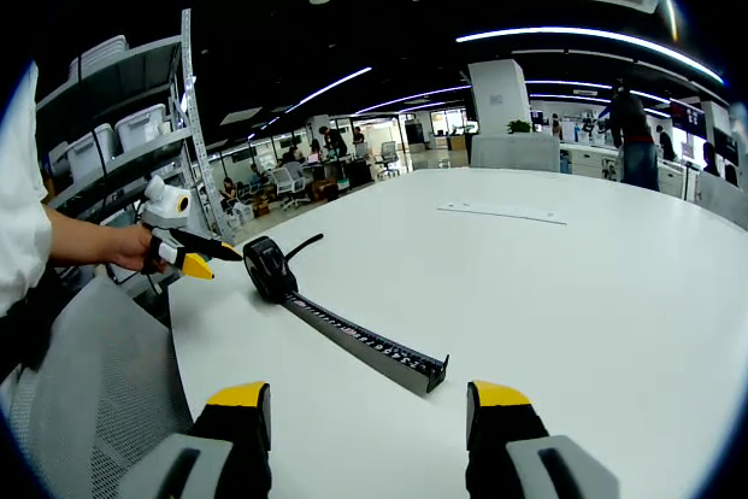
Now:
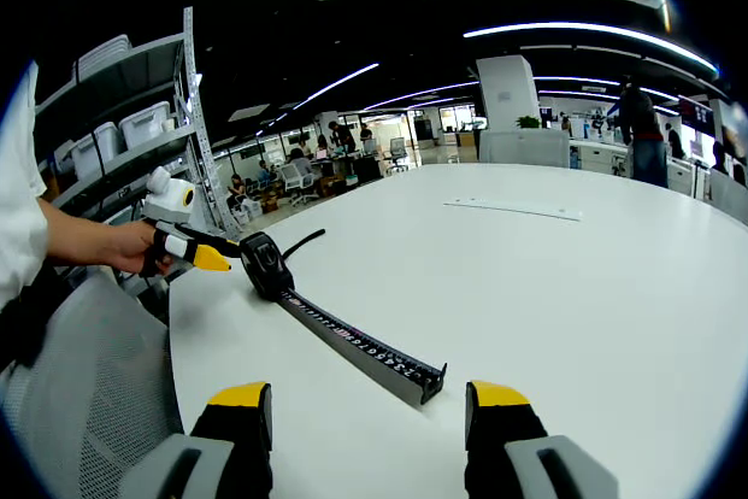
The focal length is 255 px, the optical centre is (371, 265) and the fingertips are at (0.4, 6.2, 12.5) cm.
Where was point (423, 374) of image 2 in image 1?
[428, 365]
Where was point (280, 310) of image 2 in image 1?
[284, 311]
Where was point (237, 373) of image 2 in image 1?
[246, 371]
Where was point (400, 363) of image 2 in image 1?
[405, 357]
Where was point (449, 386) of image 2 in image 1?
[452, 375]
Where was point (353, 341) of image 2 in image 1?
[360, 339]
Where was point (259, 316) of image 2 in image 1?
[263, 317]
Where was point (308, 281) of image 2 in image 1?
[310, 282]
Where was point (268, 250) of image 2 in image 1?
[272, 253]
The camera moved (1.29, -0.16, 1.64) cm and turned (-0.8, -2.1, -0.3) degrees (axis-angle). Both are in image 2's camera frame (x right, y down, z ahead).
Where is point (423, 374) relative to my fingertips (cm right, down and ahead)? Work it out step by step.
In image 1: (428, 365)
Lens distortion: small
Without the rotation = (428, 365) rotated by (0.8, 2.1, 0.3) degrees = (437, 362)
Disparity in x = 437 - 423 = 14 px
Pixels from centre = 437 - 371 = 66 px
Depth = (focal length · move right - pixels from centre · move ahead) / disparity = (255 · 1.29 - 66 · 1.64) / 14 = (328.95 - 108.24) / 14 = 220.71 / 14 = 15.8 cm
Right of the camera ≈ 3.5 cm
Down from the camera ≈ 7.3 cm
From the fingertips = (right, down, depth) - fingertips = (3.5, 7.3, 15.8) - (0.4, 6.2, 12.5) = (3.1, 1.1, 3.3) cm
Between the fingers? no
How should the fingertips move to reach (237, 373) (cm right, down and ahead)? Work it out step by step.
In image 1: (246, 371)
Lens distortion: too large to triangulate
Depth ≈ 21.3 cm
Right of the camera ≈ -13.4 cm
Down from the camera ≈ 10.8 cm
From the fingertips = (right, down, depth) - fingertips = (-13.4, 10.8, 21.3) - (0.4, 6.2, 12.5) = (-13.8, 4.6, 8.8) cm
Between the fingers? no
